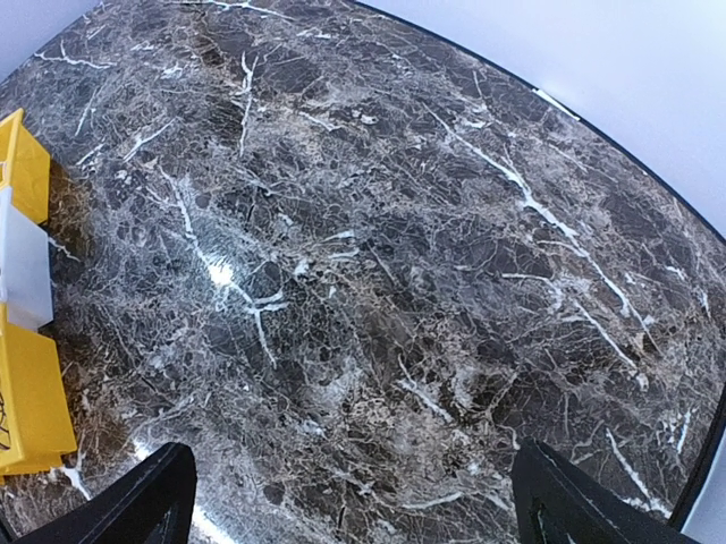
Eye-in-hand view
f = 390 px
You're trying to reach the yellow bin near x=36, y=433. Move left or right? Left for the yellow bin near x=36, y=433.
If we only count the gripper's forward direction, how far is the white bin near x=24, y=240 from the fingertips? Roughly 19.0 centimetres.
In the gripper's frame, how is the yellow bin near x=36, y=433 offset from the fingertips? It's 22.8 centimetres to the left, 10.3 centimetres down and 6.7 centimetres forward in the gripper's frame.
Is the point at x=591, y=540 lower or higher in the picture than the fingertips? The point at x=591, y=540 is lower in the picture.
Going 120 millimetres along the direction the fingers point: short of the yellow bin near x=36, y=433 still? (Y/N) N
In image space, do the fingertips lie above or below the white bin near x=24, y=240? In the photo, the fingertips are below the white bin near x=24, y=240.
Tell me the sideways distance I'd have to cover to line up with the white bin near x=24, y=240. About 30.1 centimetres to the left.
